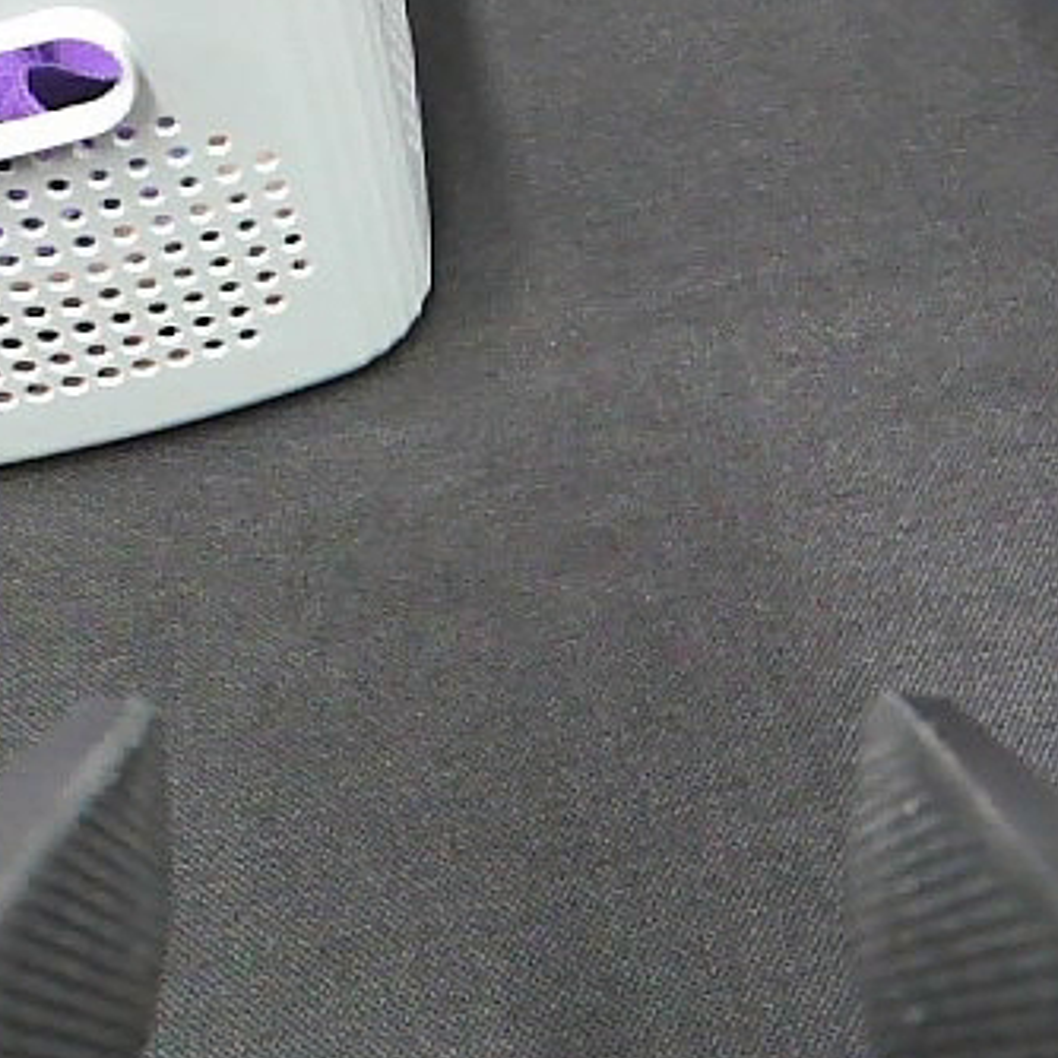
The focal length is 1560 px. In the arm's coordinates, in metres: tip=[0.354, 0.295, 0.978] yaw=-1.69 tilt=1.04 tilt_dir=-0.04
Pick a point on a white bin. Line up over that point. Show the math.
White bin: pixel (188, 245)
Spot straight below the gripper: below the picture
Gap right in the picture ~ -0.106 m
Gap up in the picture ~ 0.245 m
Picture right, in the arm's axes = (cos(yaw), sin(yaw)) = (cos(-1.69), sin(-1.69)) = (-0.119, -0.993)
Picture up, in the arm's axes = (-sin(yaw), cos(yaw)) = (0.993, -0.119)
Move = gap right * picture right + gap up * picture up = -0.106 * (-0.119, -0.993) + 0.245 * (0.993, -0.119) = (0.256, 0.076) m
Target = tip + move = (0.354, 0.295) + (0.256, 0.076) = (0.610, 0.371) m
Length of the move = sqrt(0.256**2 + 0.076**2) = 0.267 m
Lined up before the move (within 0.02 m)? 0.267 >= 0.02, so no
